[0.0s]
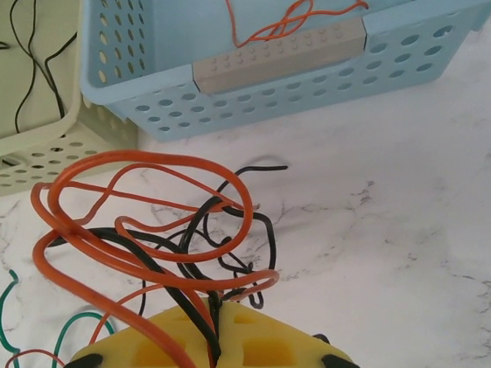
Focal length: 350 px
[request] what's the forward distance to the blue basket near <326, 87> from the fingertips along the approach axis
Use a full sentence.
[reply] In the pointing direction, the distance still to close between the jaws and the blue basket near <326, 87> is 13.9 cm.
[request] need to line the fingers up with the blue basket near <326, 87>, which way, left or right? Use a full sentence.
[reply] With respect to the fingers, the blue basket near <326, 87> is located on the right.
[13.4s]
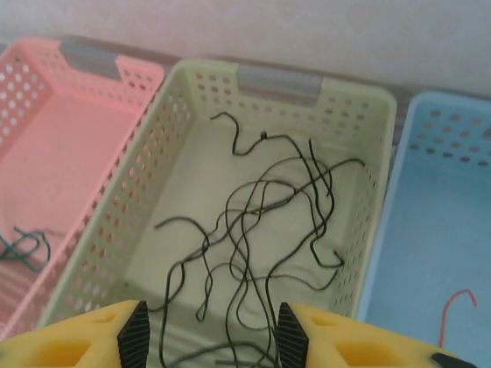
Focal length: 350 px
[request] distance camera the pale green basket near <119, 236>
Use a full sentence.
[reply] Looking through the camera, the pale green basket near <119, 236> is about 32.0 cm away.
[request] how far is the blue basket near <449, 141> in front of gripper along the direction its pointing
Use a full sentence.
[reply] The gripper's remaining advance to be level with the blue basket near <449, 141> is 22.2 cm.
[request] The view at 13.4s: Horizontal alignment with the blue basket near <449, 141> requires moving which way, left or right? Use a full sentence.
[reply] Horizontally, the blue basket near <449, 141> is offset from the gripper to the right.
